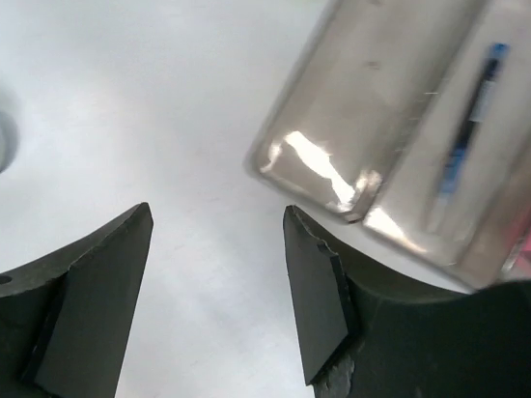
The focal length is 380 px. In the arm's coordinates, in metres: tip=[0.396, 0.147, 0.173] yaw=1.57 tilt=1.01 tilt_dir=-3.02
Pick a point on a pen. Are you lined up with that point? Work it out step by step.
Pen: at (480, 98)
Spot straight below the gripper: (260, 214)
Gap right in the picture ≈ 0.161 m
Gap up in the picture ≈ 0.086 m
Picture right, in the arm's axes = (cos(yaw), sin(yaw)) = (cos(1.57), sin(1.57)) = (0.001, 1.000)
Picture up, in the arm's axes = (-sin(yaw), cos(yaw)) = (-1.000, 0.001)
Move = gap right × picture right + gap up × picture up = 0.161 × (0.001, 1.000) + 0.086 × (-1.000, 0.001) = (-0.086, 0.161) m
New position = tip + move = (0.396, 0.147) + (-0.086, 0.161) = (0.310, 0.308) m
Distance to move = √((-0.086)² + 0.161²) = 0.183 m
Lined up (within 0.02 m)? 0.183 ≥ 0.02, so no
